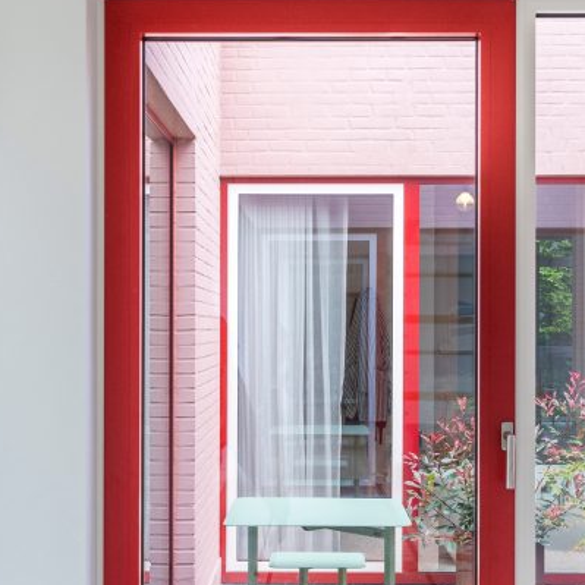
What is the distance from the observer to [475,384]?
2573 millimetres

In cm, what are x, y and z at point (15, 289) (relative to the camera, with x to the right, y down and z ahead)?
(-70, 0, 246)

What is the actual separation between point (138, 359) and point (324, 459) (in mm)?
577

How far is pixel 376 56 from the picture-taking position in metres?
2.62

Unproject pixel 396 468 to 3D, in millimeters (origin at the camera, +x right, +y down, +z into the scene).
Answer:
(287, 486, 2607)

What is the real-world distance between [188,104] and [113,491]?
1.08 meters

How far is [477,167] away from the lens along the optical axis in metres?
2.60

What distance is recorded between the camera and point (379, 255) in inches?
103

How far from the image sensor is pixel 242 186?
8.80ft

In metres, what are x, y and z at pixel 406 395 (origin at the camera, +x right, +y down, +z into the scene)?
(0.31, 0.28, 2.60)

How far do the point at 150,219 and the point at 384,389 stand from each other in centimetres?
79

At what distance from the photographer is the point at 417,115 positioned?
262cm

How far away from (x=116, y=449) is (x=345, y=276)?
2.55 ft

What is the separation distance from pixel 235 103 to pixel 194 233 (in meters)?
0.38

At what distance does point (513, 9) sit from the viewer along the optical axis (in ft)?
8.47

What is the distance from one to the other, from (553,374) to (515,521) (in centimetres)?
41

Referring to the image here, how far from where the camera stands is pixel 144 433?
2597 mm

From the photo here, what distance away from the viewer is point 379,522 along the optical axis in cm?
261
